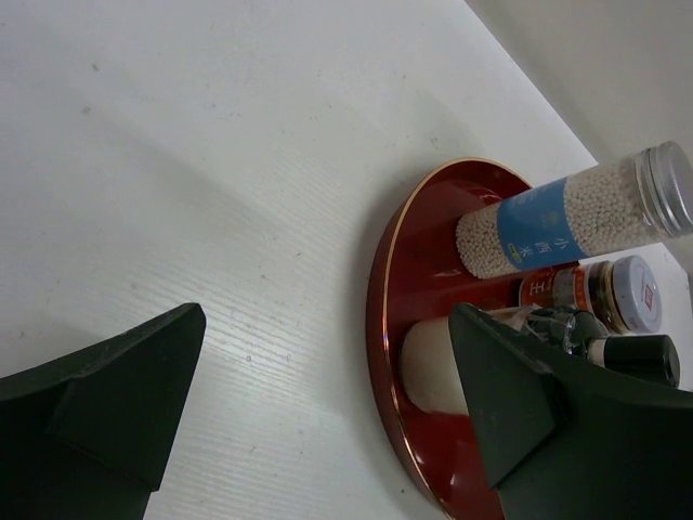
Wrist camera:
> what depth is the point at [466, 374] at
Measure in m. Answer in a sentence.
Seen from the camera, the point at [466, 374] lies at a depth of 0.131 m.
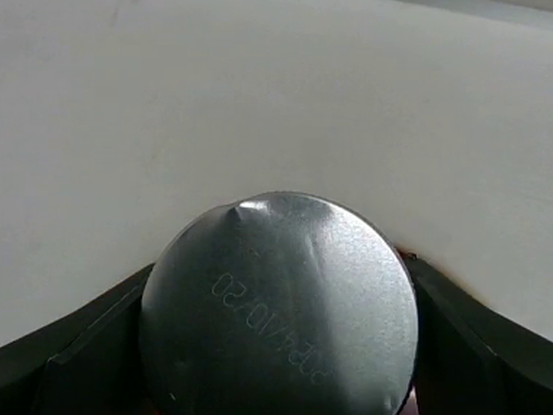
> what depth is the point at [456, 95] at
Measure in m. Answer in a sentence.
Seen from the camera, the point at [456, 95] lies at a depth of 0.403 m.
